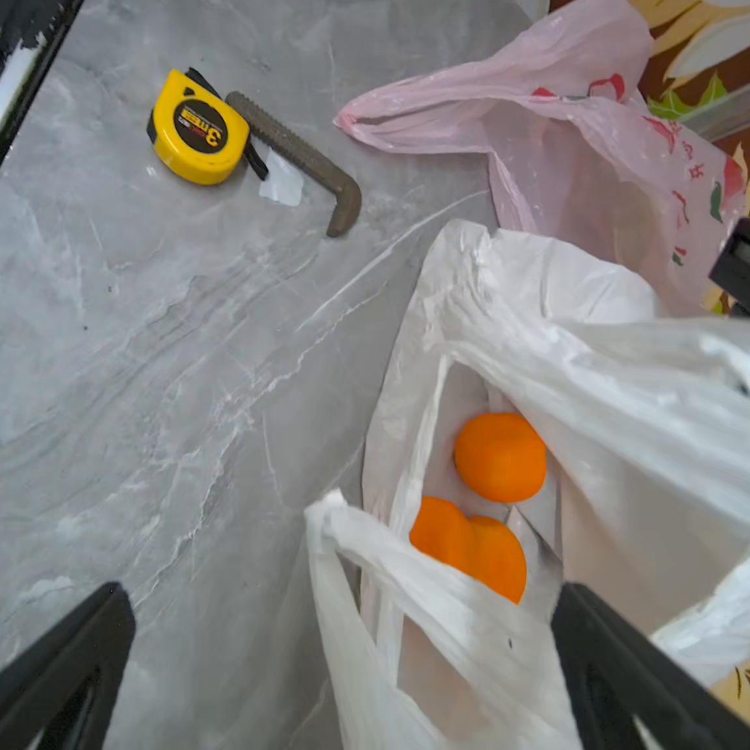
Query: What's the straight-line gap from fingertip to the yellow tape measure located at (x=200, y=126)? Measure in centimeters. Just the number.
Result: 28.6
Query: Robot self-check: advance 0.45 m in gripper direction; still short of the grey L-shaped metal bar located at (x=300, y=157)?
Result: No.
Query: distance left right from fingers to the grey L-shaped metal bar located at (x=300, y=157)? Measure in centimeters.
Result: 3.5 left
